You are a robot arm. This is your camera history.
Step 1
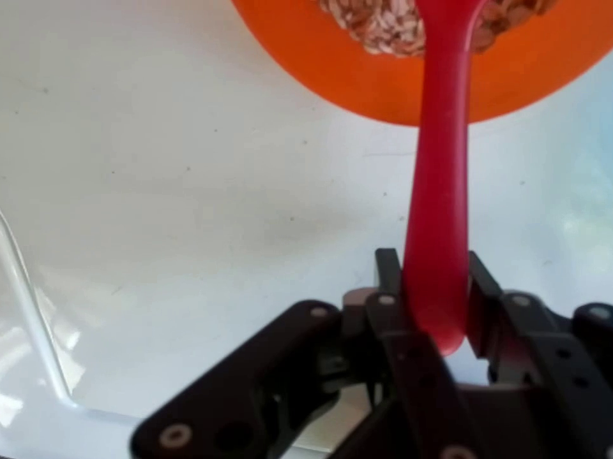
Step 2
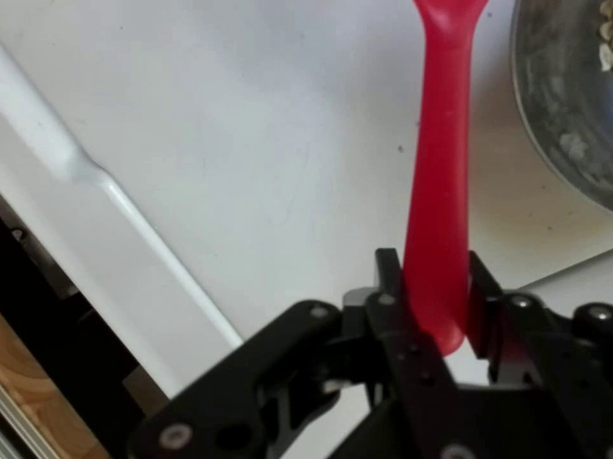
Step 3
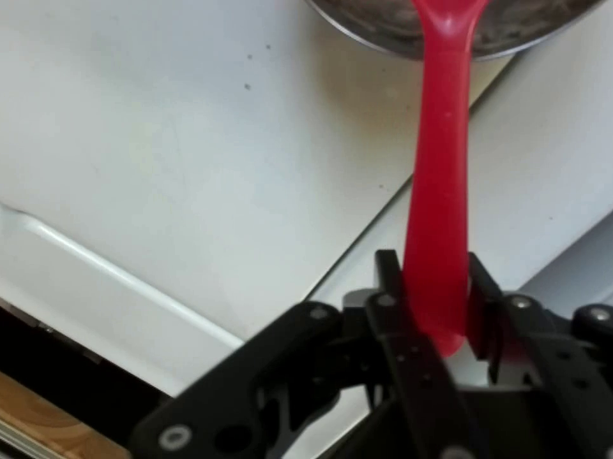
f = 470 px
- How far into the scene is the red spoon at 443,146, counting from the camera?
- 6 inches.
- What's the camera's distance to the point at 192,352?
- 13 inches.
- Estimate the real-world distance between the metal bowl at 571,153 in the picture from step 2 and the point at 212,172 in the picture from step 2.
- 7 inches.
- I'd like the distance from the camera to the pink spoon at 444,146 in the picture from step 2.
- 6 inches.
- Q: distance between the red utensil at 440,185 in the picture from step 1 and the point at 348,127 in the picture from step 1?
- 3 inches.
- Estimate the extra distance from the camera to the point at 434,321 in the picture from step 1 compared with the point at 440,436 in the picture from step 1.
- 3 inches.
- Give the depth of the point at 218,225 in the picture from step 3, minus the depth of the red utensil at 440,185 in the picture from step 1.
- 5 inches.
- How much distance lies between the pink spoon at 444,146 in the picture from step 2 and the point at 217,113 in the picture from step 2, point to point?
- 5 inches.
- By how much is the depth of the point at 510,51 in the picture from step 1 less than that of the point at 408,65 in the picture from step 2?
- 2 inches.
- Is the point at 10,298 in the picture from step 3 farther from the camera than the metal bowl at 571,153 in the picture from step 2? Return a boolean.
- True
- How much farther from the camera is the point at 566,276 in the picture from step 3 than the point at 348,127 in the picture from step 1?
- 3 inches.
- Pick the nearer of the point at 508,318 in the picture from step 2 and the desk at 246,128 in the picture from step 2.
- The point at 508,318 in the picture from step 2.
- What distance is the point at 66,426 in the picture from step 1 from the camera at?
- 15 inches.
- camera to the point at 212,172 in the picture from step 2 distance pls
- 10 inches.
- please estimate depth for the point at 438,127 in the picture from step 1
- 5 inches.
